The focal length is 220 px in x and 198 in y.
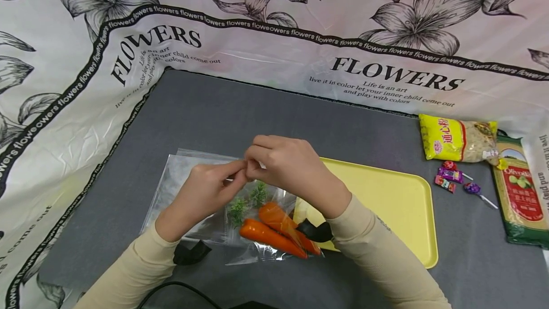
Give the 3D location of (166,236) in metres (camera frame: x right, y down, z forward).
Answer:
(-0.146, 0.122, 0.293)

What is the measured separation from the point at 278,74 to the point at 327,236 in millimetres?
461

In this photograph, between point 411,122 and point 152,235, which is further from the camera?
point 411,122

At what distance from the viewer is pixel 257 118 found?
0.59m

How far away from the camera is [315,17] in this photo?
43.0 cm

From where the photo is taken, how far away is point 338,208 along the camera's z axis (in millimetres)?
284

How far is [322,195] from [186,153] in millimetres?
370

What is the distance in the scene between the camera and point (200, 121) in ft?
1.86

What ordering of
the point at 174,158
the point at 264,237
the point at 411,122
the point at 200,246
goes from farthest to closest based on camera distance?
the point at 411,122, the point at 174,158, the point at 264,237, the point at 200,246

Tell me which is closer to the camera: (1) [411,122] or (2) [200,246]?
(2) [200,246]

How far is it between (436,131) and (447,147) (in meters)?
0.05

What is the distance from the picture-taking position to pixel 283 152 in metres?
0.27

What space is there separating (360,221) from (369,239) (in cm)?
2.7

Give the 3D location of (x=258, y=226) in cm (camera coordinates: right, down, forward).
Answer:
(-3.0, 15.0, 41.1)

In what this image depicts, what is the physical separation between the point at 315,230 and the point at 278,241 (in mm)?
96

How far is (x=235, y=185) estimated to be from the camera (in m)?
0.32

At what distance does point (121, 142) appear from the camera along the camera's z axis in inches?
20.49

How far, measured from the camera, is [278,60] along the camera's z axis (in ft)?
1.78

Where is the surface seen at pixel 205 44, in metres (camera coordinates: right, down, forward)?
(-0.169, -0.300, 0.532)

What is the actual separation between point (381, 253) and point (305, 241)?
15.6cm

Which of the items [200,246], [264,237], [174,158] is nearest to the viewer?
[200,246]

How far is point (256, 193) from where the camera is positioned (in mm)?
420

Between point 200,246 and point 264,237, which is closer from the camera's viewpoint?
point 200,246
